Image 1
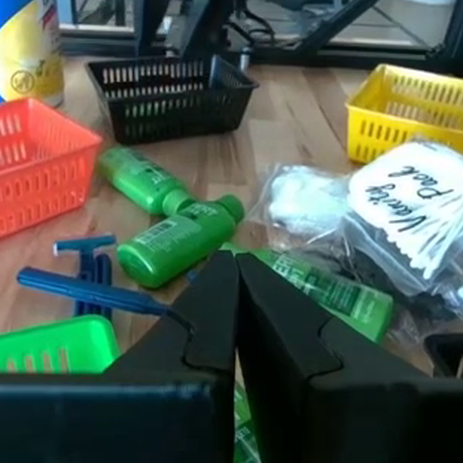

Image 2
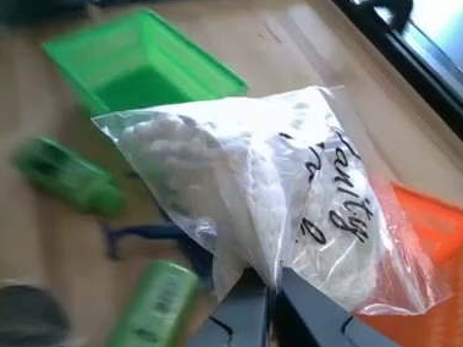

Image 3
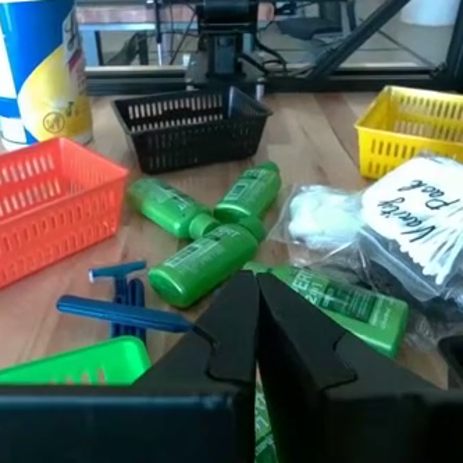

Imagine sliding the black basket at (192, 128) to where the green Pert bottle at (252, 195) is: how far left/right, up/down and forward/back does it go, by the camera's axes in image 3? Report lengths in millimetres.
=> 54 millimeters to the right / 72 millimeters down / 74 millimeters back
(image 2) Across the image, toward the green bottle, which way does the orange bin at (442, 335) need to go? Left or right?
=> left
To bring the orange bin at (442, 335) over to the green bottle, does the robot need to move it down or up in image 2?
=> up
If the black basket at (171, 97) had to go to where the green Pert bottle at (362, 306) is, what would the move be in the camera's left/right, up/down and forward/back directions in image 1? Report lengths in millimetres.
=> 111 millimeters to the right / 154 millimeters down / 194 millimeters back
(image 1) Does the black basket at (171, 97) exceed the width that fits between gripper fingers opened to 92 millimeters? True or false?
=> true
